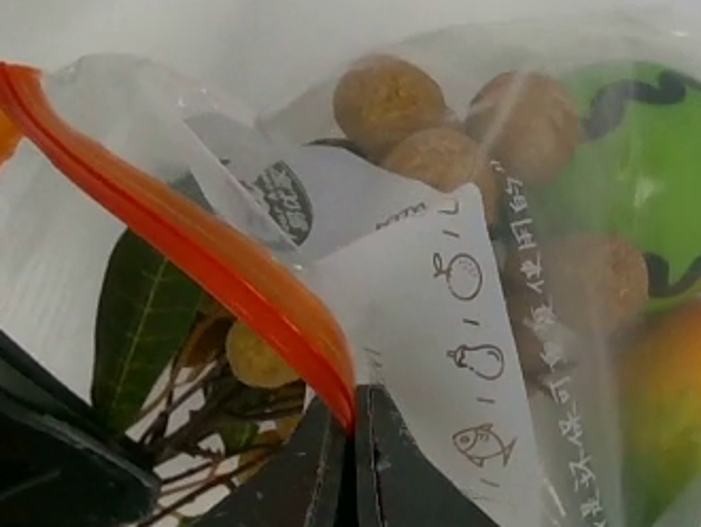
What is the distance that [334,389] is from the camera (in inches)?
5.10

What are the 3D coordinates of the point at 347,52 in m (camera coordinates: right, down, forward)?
(-0.001, -0.083, 0.332)

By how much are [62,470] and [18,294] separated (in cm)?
16.4

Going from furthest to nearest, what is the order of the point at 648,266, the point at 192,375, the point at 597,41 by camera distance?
the point at 597,41 > the point at 648,266 > the point at 192,375

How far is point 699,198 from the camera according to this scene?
310mm

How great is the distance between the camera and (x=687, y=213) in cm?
31.0

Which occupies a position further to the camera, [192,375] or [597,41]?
[597,41]

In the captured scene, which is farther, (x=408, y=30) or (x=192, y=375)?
(x=408, y=30)

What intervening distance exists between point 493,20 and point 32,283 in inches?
8.18

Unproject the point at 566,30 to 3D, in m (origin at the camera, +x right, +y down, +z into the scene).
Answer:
(0.085, -0.092, 0.329)

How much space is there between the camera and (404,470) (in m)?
0.102

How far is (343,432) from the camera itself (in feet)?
0.391

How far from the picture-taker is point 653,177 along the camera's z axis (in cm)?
31.1

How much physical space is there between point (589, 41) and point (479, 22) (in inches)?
1.73

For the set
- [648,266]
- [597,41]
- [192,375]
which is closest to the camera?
[192,375]

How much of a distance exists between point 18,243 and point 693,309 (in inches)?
10.14

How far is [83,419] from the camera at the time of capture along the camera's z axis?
0.616ft

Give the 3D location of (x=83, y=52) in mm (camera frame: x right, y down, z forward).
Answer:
(-106, -84, 337)

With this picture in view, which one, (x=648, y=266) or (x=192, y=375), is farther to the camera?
(x=648, y=266)

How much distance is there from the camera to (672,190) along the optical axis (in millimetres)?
310

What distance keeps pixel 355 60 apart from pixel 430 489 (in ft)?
0.843

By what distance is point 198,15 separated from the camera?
0.337 metres

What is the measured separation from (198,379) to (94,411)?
0.083 feet
